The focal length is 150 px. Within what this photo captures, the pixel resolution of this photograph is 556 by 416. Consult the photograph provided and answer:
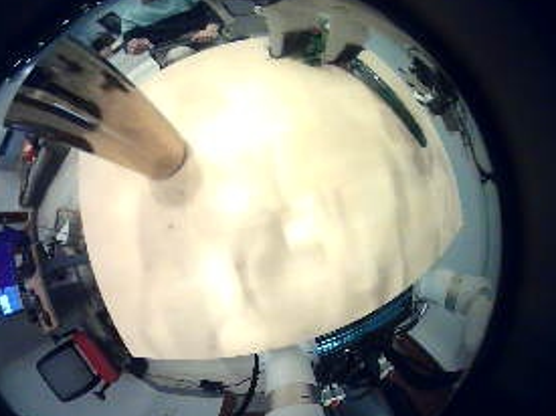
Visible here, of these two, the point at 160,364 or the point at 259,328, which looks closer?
the point at 259,328

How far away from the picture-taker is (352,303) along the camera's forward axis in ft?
0.844

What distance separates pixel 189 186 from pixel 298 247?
0.218 metres

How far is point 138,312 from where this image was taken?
0.179 metres

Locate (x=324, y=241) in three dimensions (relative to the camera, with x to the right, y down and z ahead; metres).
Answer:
(0.081, 0.054, 0.262)

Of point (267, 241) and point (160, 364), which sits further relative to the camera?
point (160, 364)

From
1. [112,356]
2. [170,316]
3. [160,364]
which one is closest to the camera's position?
[170,316]

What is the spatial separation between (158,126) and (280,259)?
271 millimetres

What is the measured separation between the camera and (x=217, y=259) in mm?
229

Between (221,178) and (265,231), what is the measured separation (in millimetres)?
118

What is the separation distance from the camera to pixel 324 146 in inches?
11.32

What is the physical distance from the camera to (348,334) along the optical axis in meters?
0.303

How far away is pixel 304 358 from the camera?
227 mm

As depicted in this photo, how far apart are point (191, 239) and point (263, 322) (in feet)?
0.668

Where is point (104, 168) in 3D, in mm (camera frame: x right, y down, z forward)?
(-407, -132, 211)

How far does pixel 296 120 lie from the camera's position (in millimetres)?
288

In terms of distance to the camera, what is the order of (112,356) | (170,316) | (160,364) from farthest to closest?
1. (160,364)
2. (112,356)
3. (170,316)

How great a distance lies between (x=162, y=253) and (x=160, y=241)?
0.024 m

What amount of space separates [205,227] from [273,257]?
0.420 feet

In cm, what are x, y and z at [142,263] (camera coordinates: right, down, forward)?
(-26.1, 10.3, 20.1)

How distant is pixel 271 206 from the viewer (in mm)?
256

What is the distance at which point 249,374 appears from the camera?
0.755 m
